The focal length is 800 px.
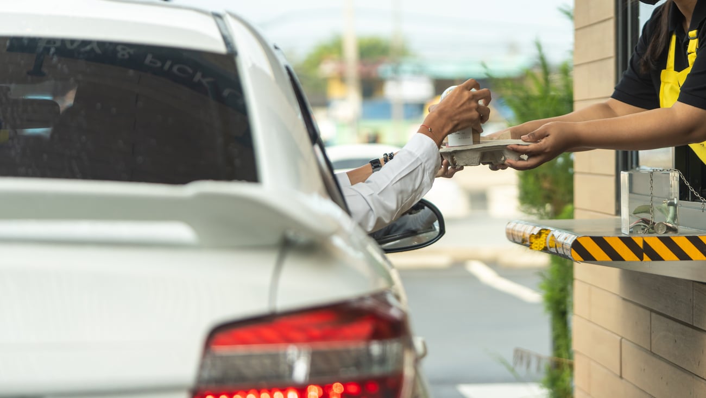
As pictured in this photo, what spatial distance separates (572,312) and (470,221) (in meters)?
14.2

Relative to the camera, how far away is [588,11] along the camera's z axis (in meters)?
4.68

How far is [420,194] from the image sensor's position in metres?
2.23

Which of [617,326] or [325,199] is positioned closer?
[325,199]

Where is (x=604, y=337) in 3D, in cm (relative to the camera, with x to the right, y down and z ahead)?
(136, 75, 432)

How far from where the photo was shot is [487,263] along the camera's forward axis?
14180 millimetres

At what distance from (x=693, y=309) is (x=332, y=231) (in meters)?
2.52

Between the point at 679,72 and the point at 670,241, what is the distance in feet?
2.24

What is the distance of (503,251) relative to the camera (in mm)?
14320

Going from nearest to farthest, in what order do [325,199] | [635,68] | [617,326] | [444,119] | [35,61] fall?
[325,199]
[35,61]
[444,119]
[635,68]
[617,326]

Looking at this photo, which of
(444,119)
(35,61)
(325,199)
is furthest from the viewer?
(444,119)

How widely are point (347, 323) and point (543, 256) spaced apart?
14388 mm

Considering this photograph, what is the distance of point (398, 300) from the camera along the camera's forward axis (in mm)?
1192

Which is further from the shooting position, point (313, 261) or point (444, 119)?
point (444, 119)

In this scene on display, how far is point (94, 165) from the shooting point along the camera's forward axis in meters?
1.56

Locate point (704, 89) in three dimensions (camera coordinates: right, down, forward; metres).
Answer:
(1.08, -0.34, 2.46)

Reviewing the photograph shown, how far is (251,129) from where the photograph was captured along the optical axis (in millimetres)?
1551

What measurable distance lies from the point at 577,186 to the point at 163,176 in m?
3.80

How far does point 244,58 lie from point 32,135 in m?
0.46

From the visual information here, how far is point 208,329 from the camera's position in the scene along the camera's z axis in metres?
1.00

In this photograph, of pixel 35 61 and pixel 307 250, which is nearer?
pixel 307 250

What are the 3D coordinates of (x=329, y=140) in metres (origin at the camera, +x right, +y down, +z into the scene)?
(-1.25, -3.13, 42.25)

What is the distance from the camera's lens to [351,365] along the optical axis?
1042 millimetres
